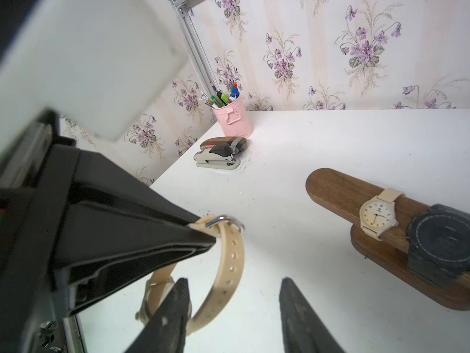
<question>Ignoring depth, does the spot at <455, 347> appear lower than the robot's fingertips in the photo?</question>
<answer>Yes.</answer>
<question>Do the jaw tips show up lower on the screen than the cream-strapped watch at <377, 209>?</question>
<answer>Yes.</answer>
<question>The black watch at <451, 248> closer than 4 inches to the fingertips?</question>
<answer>No.</answer>
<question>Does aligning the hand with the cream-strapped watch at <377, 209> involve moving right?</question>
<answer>Yes.</answer>
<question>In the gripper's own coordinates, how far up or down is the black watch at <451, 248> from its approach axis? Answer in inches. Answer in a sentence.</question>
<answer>Shift 1.6 inches down.</answer>
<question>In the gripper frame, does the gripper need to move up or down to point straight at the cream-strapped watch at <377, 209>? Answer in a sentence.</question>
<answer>Move down.</answer>
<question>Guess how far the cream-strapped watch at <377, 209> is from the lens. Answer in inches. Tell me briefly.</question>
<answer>8.6 inches from the camera.</answer>
